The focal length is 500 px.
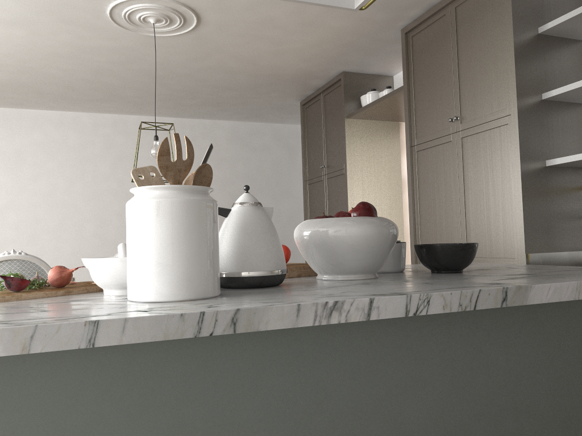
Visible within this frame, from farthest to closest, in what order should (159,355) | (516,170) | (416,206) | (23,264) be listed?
(416,206) > (516,170) > (23,264) > (159,355)

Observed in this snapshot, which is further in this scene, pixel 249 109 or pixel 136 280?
pixel 249 109

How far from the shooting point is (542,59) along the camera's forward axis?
110 inches

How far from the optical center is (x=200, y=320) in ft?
2.45

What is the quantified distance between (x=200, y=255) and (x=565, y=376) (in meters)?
0.85

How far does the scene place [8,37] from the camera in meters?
3.65

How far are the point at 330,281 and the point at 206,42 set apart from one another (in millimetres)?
3123

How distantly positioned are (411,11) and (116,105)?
3.41 meters

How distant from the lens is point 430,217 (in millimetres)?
3482

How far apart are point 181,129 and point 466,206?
3.98 m

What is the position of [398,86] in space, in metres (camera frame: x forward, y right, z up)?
(4.73, 1.01, 1.23)

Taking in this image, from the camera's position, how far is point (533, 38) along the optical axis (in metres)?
2.79

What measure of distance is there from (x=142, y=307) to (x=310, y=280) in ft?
1.75

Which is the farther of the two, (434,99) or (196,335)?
(434,99)

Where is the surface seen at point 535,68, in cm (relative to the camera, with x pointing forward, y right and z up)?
(278, 135, 83)

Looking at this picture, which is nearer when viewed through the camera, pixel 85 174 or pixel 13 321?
pixel 13 321

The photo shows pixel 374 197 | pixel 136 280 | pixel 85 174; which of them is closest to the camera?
pixel 136 280

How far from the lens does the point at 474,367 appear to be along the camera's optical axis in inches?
40.8

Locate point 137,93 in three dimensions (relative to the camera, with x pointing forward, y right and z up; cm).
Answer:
(510, -155, 126)

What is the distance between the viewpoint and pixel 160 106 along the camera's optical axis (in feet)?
18.3

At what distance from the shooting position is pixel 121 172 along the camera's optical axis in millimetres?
5842

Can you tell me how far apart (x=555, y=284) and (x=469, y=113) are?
91.2 inches

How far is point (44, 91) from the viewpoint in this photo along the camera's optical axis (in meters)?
4.93
